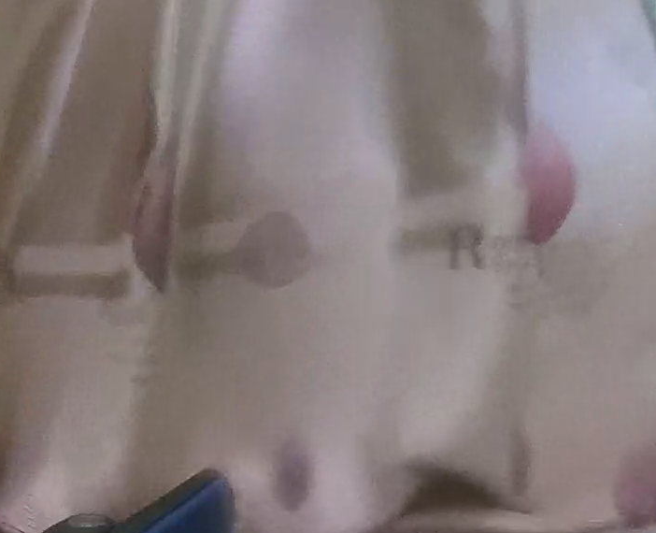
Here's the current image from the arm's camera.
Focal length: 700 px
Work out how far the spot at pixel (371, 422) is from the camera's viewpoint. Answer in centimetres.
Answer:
59 centimetres
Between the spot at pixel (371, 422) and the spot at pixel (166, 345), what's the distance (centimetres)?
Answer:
22 centimetres
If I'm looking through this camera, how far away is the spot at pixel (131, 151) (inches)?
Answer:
25 inches
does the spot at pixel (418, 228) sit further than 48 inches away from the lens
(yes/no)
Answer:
no
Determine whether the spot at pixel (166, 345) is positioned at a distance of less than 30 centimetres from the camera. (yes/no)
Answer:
no
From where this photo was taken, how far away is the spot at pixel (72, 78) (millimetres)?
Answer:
587 millimetres
